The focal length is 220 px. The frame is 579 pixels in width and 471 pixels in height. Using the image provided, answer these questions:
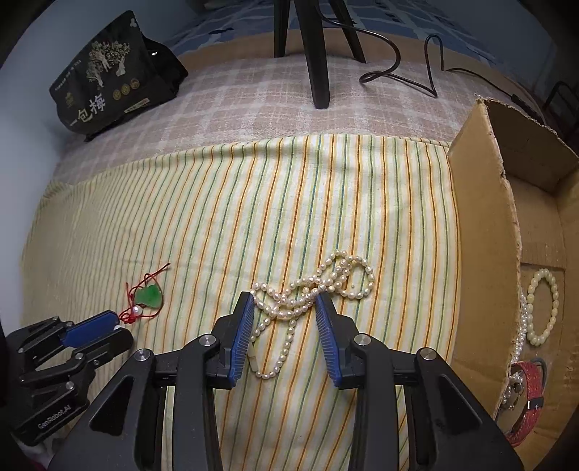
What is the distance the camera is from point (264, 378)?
111 mm

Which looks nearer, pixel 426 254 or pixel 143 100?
pixel 426 254

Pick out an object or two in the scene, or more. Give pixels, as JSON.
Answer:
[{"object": "tangled pearl necklace", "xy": [318, 283]}]

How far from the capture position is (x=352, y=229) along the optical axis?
12.8 centimetres

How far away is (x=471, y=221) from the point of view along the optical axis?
0.094m

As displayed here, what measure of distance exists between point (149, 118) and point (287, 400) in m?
0.322

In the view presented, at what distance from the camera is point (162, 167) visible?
0.571 feet

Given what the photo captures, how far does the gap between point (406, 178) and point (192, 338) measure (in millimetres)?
176

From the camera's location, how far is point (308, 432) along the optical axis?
97 millimetres

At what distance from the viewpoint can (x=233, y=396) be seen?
111 millimetres

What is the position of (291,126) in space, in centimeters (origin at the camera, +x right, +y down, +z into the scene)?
(0.5, -9.2, 16.4)

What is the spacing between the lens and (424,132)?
14.2 centimetres

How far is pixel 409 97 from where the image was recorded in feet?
0.514

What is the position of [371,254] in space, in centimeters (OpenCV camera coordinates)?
(5.0, 0.8, 12.2)

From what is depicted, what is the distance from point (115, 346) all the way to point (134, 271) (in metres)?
0.063

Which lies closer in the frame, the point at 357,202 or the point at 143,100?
the point at 357,202

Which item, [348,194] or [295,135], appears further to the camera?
[295,135]

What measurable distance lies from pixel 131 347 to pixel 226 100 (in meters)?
0.243
